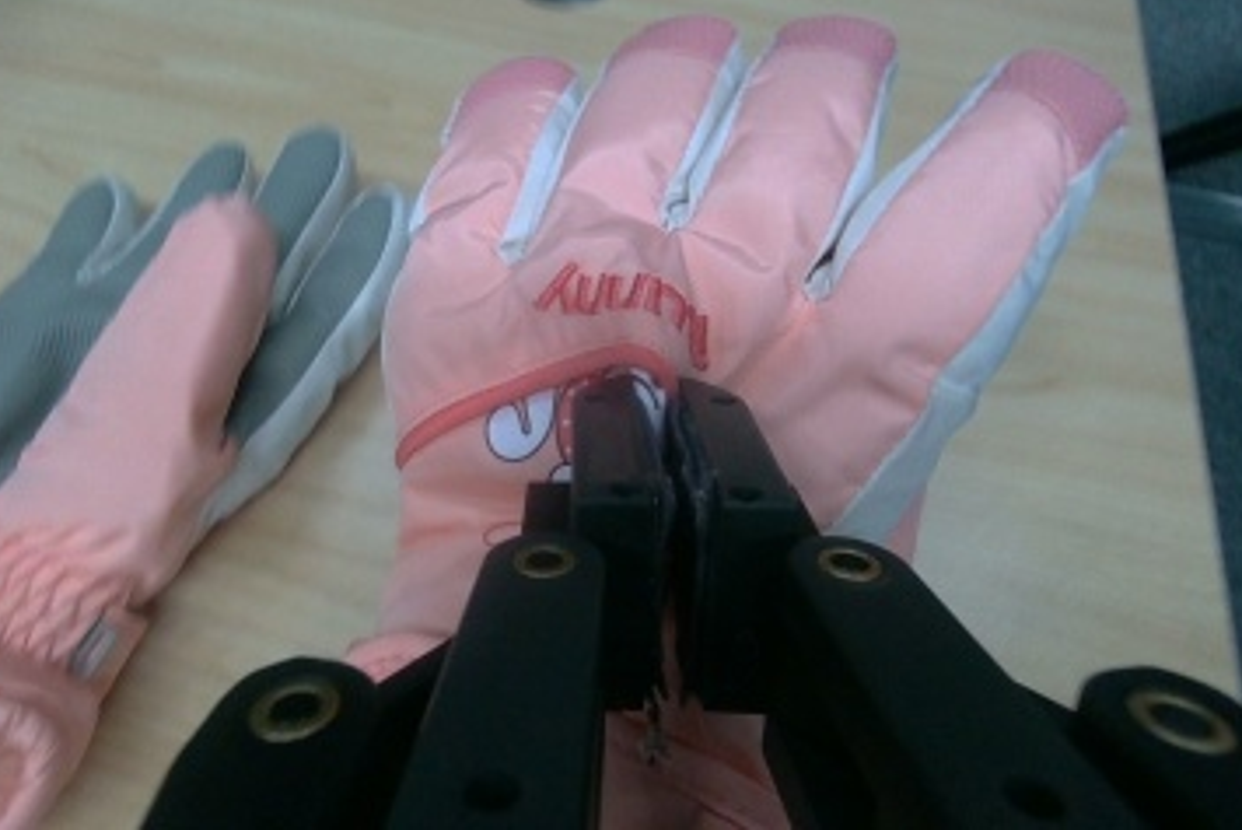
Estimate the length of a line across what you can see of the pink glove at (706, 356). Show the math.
Actual size ~ 11.0 cm
Endpoints: (391, 322), (982, 386)
Size in the image = sqrt((982 - 391)**2 + (386 - 322)**2) = 594 px
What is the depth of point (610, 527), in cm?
7.9
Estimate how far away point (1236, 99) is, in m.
1.21
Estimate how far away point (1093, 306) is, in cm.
25.5
